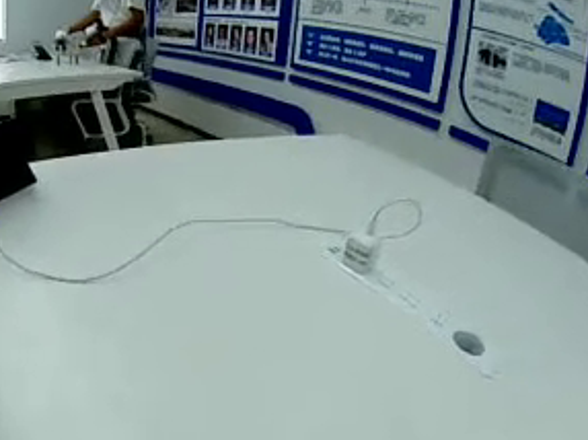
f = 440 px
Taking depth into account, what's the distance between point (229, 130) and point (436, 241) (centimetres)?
312.2 centimetres
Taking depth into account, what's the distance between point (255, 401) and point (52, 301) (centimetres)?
21.5 centimetres
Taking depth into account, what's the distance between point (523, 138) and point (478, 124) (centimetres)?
25.9 centimetres
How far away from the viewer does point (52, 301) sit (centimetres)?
35.6 centimetres
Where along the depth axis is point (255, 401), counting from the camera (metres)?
0.308 metres
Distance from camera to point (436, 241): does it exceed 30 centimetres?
yes
